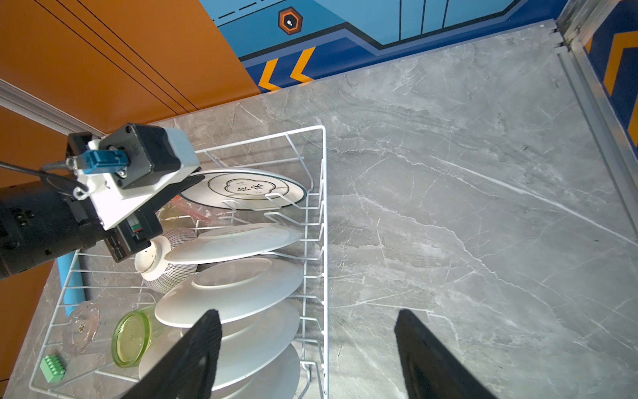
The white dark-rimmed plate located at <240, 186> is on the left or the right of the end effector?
left
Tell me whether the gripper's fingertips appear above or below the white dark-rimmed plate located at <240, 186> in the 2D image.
below
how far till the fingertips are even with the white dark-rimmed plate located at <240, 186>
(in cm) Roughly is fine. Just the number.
20
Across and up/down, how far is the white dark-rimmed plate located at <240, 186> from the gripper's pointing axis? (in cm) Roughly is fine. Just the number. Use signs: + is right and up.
[-9, -3]
